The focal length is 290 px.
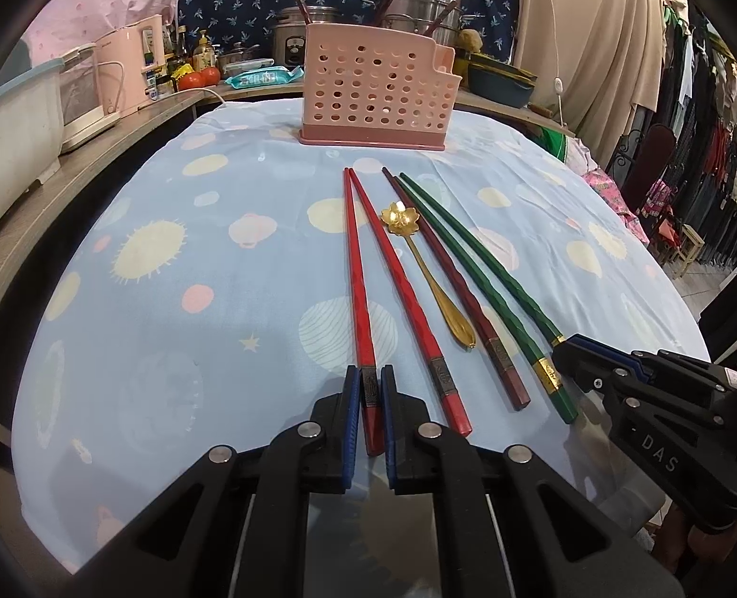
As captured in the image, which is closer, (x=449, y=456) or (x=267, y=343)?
(x=449, y=456)

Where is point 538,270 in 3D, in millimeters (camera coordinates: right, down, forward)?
(128, -21, 192)

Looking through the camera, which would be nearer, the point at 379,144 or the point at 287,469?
the point at 287,469

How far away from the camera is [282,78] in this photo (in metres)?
0.553

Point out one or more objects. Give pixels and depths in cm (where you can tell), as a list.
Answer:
- gold flower spoon [431, 279]: 17.3 cm
- pink perforated utensil basket [374, 99]: 26.7 cm
- wooden counter [108, 147]
- blue patterned tablecloth [203, 322]: 13.6 cm
- pink kettle [132, 61]

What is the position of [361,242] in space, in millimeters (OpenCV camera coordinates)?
(-4, -37, 188)

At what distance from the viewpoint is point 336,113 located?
0.274 meters

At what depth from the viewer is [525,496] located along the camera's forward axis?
46 mm

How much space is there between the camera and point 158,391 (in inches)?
4.21

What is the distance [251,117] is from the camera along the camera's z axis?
37.0 cm

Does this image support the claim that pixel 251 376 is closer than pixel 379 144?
Yes

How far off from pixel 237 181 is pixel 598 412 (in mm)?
324

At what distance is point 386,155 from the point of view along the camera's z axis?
0.935ft

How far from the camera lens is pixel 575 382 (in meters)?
0.128

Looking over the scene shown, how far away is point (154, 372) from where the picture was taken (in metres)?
0.112

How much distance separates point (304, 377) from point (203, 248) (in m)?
0.116

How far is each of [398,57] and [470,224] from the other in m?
0.204

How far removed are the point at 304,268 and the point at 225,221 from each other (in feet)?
0.268
